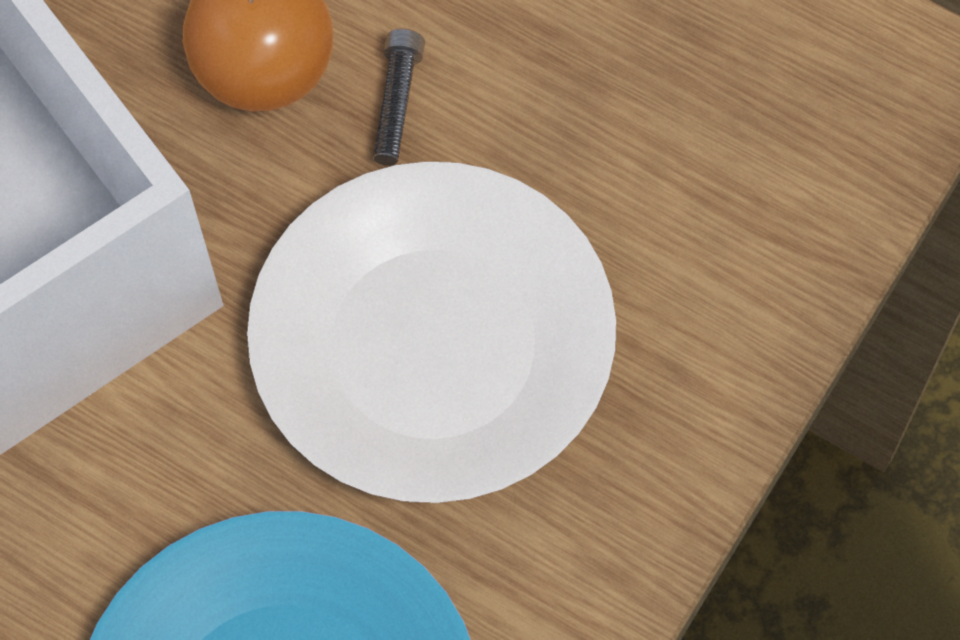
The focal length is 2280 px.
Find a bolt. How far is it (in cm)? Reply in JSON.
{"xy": [397, 91], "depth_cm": 105.9}
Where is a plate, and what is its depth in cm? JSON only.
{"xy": [431, 332], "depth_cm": 102.4}
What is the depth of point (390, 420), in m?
1.008
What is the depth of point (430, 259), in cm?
103.8
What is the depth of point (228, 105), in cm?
107.4
